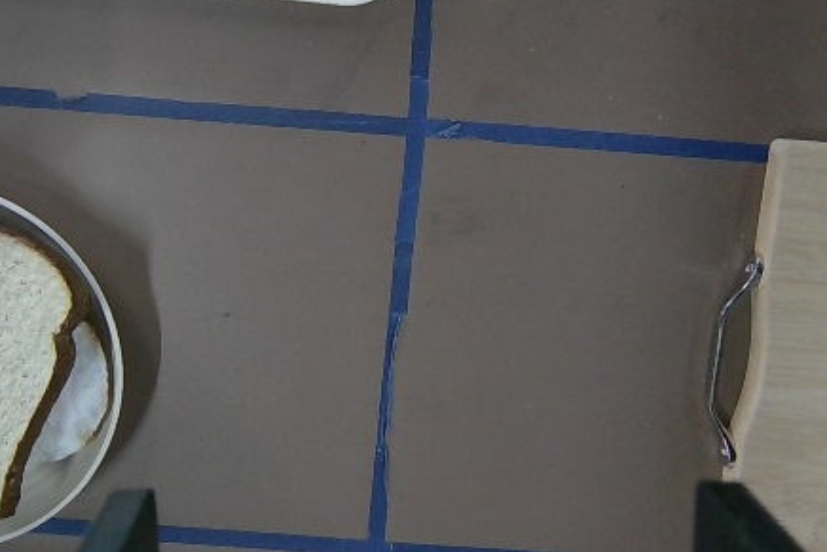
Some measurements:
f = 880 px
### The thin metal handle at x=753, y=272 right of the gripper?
Yep

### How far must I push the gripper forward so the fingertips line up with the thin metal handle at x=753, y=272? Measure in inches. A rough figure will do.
Approx. 12 inches

